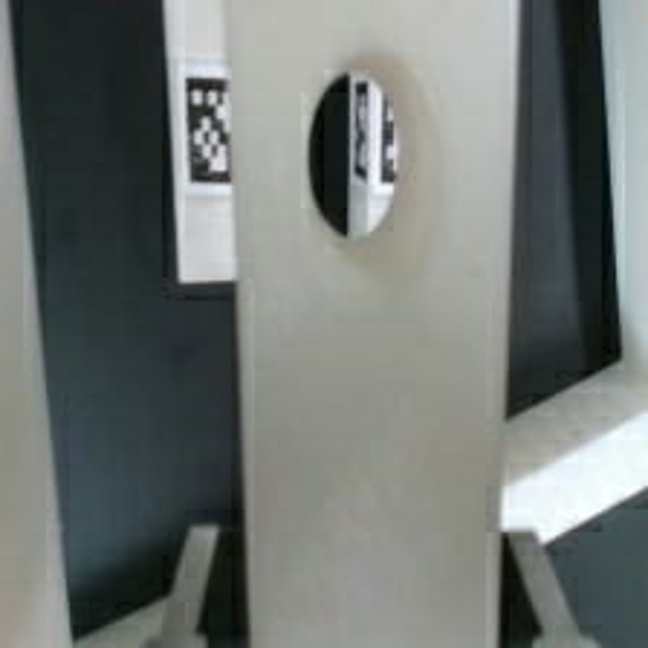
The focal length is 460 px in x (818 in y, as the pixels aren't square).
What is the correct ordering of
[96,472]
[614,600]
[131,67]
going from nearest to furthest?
[131,67], [96,472], [614,600]

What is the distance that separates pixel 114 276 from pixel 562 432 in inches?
7.87

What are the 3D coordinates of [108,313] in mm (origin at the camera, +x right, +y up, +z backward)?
(-94, 1, -196)

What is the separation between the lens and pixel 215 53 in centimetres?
16.5

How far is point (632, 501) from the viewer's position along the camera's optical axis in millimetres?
236

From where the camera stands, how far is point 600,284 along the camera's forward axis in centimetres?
21.7

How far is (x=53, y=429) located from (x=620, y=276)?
0.854ft

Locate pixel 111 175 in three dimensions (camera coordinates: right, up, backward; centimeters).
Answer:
(-8.9, 3.3, -18.8)

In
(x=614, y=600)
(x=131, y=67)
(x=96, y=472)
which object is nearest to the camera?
(x=131, y=67)

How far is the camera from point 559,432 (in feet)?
0.677

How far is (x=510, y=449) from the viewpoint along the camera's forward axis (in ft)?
0.685

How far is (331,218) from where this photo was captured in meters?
0.199

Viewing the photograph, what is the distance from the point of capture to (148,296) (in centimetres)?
19.7

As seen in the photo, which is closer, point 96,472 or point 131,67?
point 131,67

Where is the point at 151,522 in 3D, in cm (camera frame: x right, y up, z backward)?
(-8.2, -5.3, -21.2)

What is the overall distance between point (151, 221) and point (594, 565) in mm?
238

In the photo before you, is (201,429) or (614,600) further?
(614,600)

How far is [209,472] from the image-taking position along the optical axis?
0.694 ft

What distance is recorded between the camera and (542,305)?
0.216 m

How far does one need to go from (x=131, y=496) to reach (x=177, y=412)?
31 mm

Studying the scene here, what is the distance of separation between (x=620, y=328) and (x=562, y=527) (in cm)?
6.5

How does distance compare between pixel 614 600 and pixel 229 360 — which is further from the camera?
pixel 614 600

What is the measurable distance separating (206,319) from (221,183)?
0.148ft
